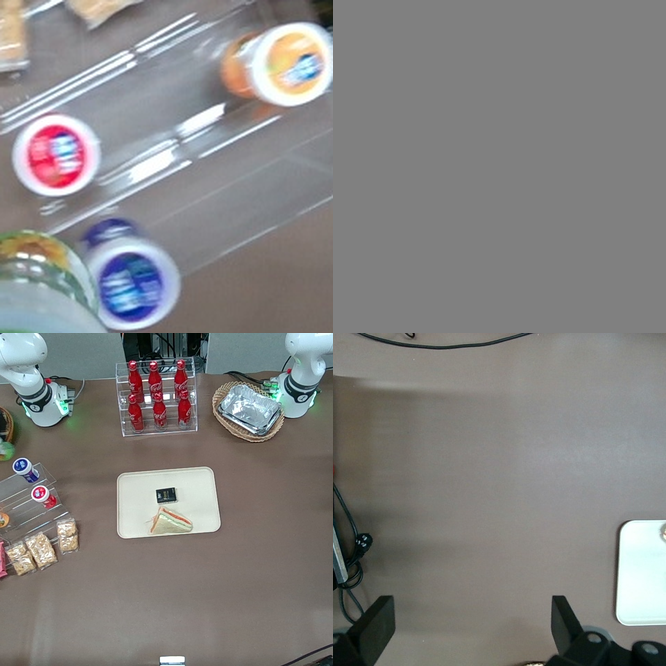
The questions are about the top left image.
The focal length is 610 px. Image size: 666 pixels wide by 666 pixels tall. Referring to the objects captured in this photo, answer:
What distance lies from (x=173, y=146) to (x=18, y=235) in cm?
41.2

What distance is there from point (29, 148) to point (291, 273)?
13.57 inches

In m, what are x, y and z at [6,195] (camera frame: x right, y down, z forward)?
(-0.154, 0.028, 0.576)

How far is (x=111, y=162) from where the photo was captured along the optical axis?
591mm

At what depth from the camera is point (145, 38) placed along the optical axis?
0.58 meters

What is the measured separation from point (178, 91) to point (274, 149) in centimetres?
11.2

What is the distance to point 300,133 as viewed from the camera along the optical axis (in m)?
0.63

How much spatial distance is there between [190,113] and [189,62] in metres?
0.05

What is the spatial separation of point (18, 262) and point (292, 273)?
521mm

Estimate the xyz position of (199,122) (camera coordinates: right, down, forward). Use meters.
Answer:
(0.029, -0.042, 0.603)

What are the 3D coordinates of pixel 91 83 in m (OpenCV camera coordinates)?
(-0.072, -0.079, 0.577)

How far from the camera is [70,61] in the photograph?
57.0cm

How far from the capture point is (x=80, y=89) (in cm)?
57.5

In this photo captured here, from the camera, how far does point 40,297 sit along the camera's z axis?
0.13 metres

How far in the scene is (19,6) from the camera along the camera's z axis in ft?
1.71

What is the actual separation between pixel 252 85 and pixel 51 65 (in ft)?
0.69

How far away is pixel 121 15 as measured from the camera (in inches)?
22.60

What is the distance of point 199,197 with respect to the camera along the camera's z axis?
0.61 m
